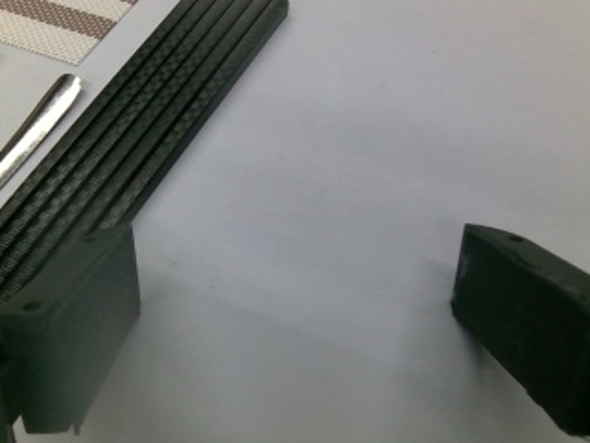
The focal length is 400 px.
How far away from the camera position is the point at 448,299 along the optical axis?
10.5cm

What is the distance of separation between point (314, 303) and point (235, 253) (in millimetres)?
25

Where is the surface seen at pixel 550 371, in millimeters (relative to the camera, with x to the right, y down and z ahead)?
(40, 24, 67)

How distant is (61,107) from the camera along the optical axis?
12.2 centimetres

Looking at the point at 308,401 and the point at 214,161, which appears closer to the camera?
the point at 308,401

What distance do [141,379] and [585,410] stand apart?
84mm

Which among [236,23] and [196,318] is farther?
[236,23]

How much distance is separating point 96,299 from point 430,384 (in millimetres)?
75

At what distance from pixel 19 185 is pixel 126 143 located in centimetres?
3.4

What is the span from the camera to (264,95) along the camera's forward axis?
5.27 inches

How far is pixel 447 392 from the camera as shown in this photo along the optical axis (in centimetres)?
9.5

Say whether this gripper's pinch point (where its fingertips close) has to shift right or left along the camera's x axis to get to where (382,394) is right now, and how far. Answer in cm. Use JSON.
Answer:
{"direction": "right", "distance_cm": 2.1}

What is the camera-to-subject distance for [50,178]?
0.11 m

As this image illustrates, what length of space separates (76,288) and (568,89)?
16.1cm

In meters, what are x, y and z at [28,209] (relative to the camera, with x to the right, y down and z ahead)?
(-0.073, -0.003, 0.103)

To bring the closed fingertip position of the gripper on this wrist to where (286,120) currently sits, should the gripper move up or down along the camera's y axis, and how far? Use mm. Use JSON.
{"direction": "up", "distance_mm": 39}

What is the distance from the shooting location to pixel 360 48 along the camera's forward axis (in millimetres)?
147

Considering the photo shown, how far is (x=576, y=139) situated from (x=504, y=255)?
0.268ft

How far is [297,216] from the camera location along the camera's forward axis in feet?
0.37

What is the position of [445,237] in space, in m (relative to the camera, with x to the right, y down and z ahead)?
(0.041, 0.004, 0.113)

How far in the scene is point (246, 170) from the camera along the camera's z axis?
0.12 meters

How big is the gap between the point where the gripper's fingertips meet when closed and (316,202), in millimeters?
14

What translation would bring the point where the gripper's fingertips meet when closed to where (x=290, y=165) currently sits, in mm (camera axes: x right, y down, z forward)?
(0, -23, 9)

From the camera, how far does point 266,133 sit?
12.6 cm

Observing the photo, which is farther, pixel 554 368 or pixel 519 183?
pixel 519 183

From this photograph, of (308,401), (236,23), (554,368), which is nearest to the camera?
(554,368)

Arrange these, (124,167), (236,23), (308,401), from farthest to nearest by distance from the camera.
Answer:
(236,23), (124,167), (308,401)
